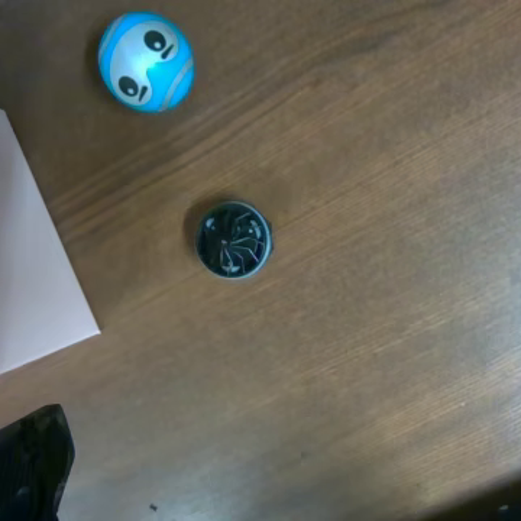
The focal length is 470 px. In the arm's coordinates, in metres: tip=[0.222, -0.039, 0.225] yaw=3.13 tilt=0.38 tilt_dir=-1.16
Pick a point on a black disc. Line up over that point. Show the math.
Black disc: at (235, 236)
Going straight down, the gripper lands at: (354, 281)
Offset right in the image ≈ -0.078 m
Offset up in the image ≈ 0.032 m
Image right, in the arm's axes = (cos(yaw), sin(yaw)) = (cos(3.13), sin(3.13)) = (-1.000, 0.012)
Image up, in the arm's axes = (-sin(yaw), cos(yaw)) = (-0.012, -1.000)
Move = offset right * image right + offset up * image up = -0.078 * (-1.000, 0.012) + 0.032 * (-0.012, -1.000) = (0.078, -0.033) m
New position = tip + move = (0.222, -0.039) + (0.078, -0.033) = (0.300, -0.072) m
Length of the move = sqrt(0.078^2 + (-0.033)^2) = 0.085 m
Already lined up (within 0.02 m)? 0.085 >= 0.02, so no
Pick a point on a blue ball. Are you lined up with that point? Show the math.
Blue ball: at (145, 49)
Going straight down, the gripper lands at: (354, 281)
Offset right in the image ≈ -0.123 m
Offset up in the image ≈ 0.145 m
Image right, in the arm's axes = (cos(yaw), sin(yaw)) = (cos(3.13), sin(3.13)) = (-1.000, 0.012)
Image up, in the arm's axes = (-sin(yaw), cos(yaw)) = (-0.012, -1.000)
Move = offset right * image right + offset up * image up = -0.123 * (-1.000, 0.012) + 0.145 * (-0.012, -1.000) = (0.121, -0.146) m
New position = tip + move = (0.222, -0.039) + (0.121, -0.146) = (0.343, -0.185) m
Length of the move = sqrt(0.121^2 + (-0.146)^2) = 0.190 m
Lined up (within 0.02 m)? 0.190 >= 0.02, so no
